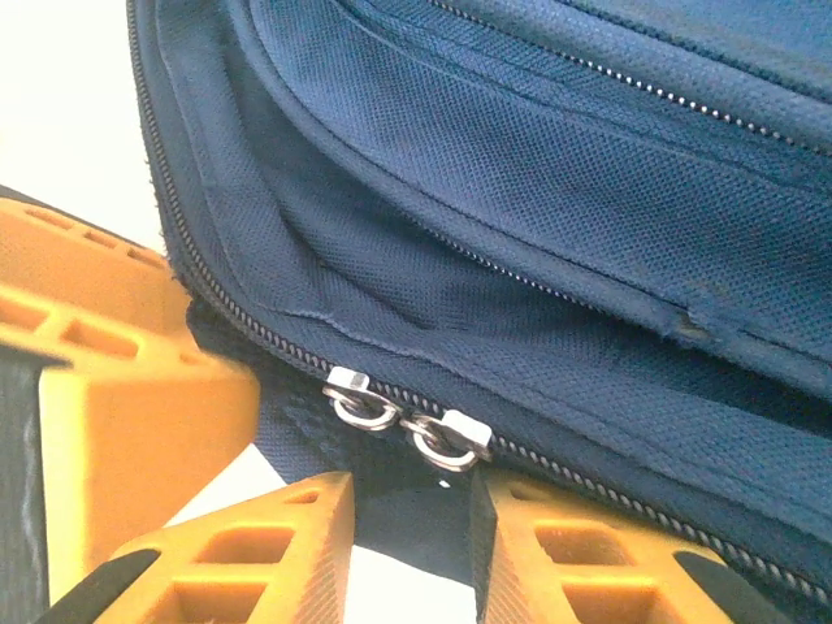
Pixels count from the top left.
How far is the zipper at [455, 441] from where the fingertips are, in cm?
2.1 centimetres.
